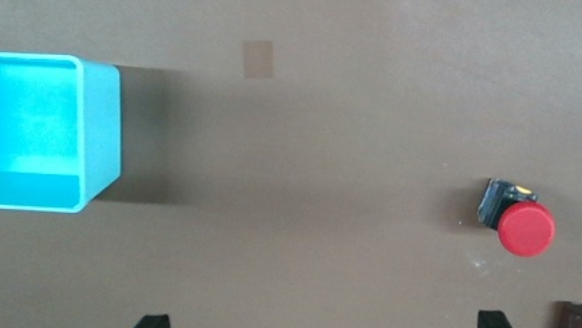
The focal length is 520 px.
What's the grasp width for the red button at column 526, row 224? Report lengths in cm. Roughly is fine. 4 centimetres.
